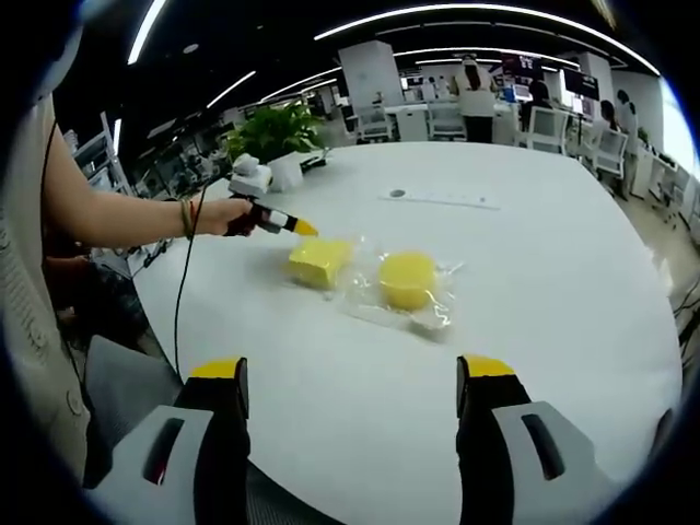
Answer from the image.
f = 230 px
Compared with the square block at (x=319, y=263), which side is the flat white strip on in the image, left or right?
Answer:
right
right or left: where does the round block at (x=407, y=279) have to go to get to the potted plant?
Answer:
left
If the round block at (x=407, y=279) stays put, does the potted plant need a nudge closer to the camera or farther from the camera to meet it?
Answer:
closer
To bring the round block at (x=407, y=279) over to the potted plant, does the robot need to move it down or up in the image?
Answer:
up
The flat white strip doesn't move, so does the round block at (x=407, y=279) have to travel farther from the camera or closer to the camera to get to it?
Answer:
farther
